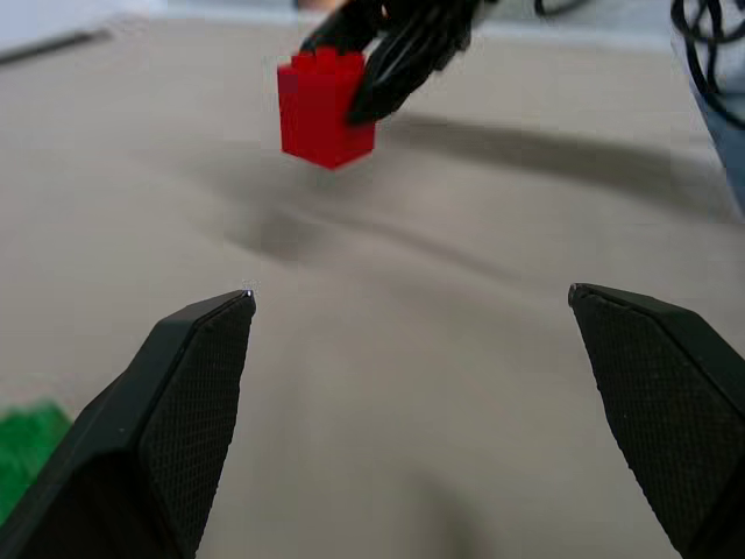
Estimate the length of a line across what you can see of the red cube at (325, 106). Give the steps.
Physical size: about 5.8 cm
Endpoints: (322, 48), (330, 167)
Apparent size = sqrt((330 - 322)^2 + (167 - 48)^2) = 119 px
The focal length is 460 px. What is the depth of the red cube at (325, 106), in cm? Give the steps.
Distance from the camera = focal length * physical size / apparent size = 460 * 5.8 / 119 = 22.4 cm
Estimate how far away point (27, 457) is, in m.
0.12
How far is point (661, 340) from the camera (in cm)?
7.2
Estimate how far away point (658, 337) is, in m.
0.07
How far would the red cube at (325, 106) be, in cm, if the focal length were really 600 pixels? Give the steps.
Distance from the camera = focal length * physical size / apparent size = 600 * 5.8 / 119 = 29.2 cm
